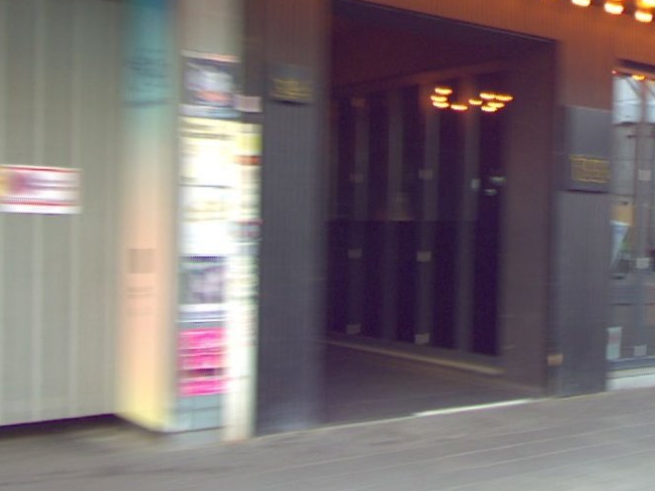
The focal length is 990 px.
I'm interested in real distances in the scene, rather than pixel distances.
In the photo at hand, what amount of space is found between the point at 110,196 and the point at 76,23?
1141 millimetres

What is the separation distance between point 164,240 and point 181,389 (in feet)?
3.17

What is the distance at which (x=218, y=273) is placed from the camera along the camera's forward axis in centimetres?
666

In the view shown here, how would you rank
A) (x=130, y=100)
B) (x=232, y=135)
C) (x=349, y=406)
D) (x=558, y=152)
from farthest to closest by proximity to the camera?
(x=558, y=152) → (x=349, y=406) → (x=130, y=100) → (x=232, y=135)

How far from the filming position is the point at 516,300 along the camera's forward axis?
8913 mm

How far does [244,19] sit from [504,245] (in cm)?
357

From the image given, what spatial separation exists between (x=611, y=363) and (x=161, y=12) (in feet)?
16.3

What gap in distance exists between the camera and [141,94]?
699 centimetres

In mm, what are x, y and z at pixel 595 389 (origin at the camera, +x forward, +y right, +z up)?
(8767, 2452, -1260)

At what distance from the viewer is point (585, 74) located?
336 inches

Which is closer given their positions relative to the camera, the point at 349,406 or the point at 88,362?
the point at 88,362

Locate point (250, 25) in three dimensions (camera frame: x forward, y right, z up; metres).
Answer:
(6.68, -0.49, 1.40)

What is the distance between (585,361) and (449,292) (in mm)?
1807

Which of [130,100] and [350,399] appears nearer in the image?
[130,100]

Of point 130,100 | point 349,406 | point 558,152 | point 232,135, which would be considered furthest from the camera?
point 558,152

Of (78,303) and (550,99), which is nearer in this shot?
(78,303)

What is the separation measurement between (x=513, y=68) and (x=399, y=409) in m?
3.31

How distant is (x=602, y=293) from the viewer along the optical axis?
874 centimetres

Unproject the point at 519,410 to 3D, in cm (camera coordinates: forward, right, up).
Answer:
(776, 154, -127)

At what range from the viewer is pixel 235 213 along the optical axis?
676 centimetres

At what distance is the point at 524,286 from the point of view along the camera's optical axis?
8.82m

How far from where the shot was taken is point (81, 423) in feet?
24.2

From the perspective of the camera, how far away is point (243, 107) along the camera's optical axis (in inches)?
265
